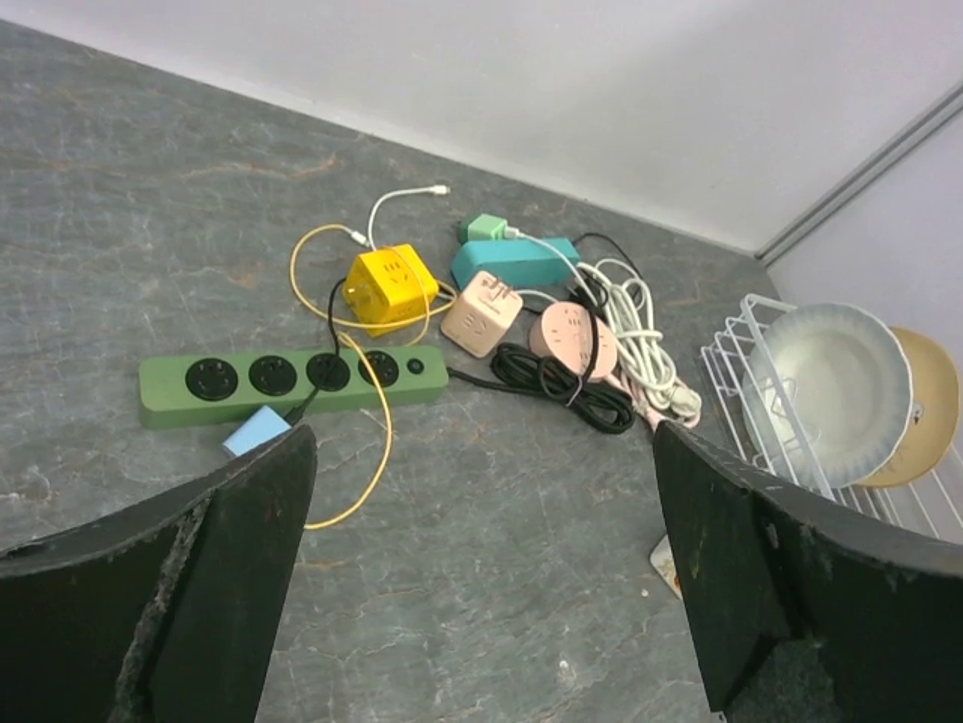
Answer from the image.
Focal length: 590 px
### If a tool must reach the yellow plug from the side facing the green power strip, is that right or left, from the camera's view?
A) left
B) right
A

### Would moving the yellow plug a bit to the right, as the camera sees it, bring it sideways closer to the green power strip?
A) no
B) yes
A

